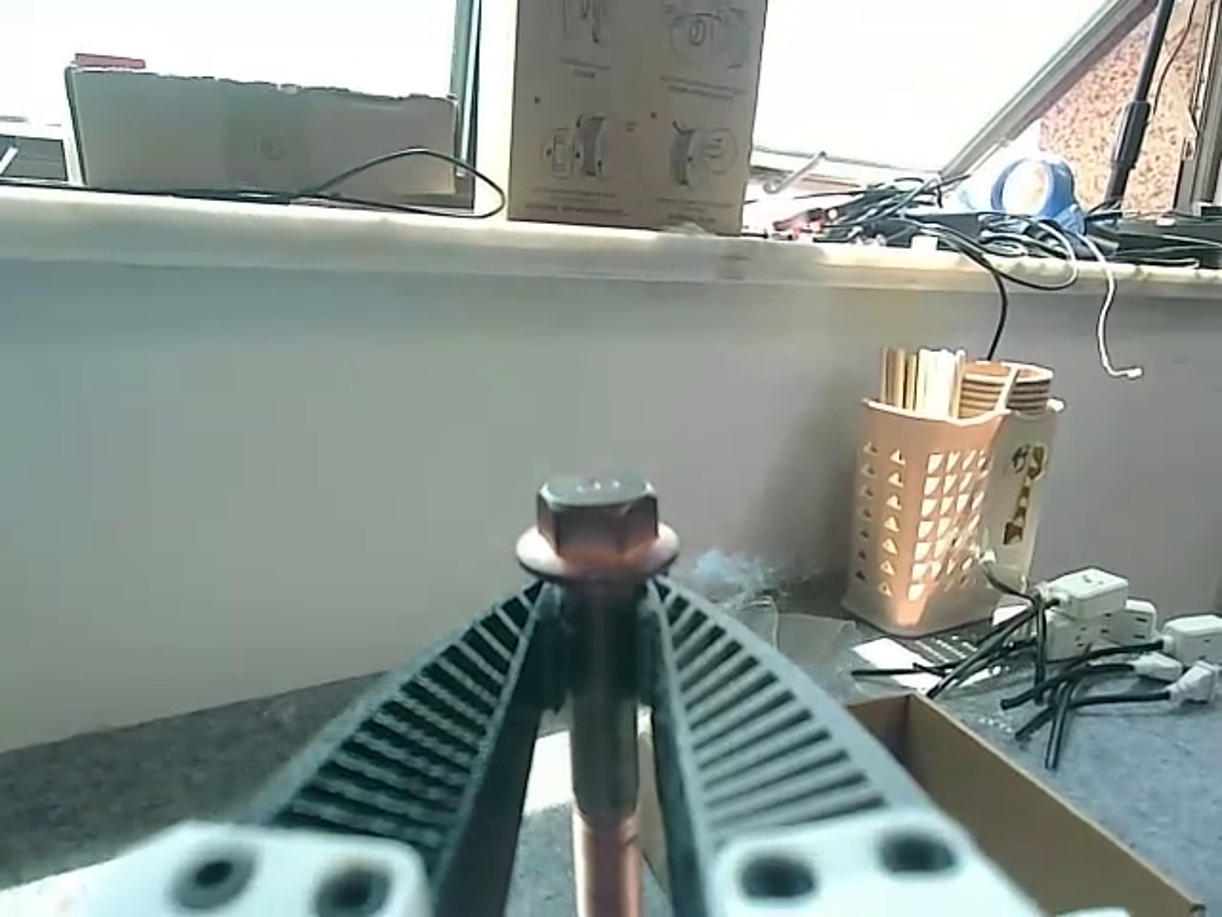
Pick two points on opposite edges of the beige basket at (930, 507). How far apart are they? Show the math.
True span ≈ 16.5 cm
Edges: (940, 629), (960, 418)
Span in pixels = √((960 − 940)² + (629 − 418)²) = 212 px
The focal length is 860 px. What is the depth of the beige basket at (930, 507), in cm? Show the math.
Distance = focal length × true span / span in pixels = 860 × 16.5 / 212 = 66.9 cm
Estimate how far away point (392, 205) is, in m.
0.495
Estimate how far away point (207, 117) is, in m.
0.439
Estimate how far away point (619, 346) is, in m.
0.586
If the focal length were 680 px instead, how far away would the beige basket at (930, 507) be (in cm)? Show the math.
Distance = focal length × true span / span in pixels = 680 × 16.5 / 212 = 52.9 cm
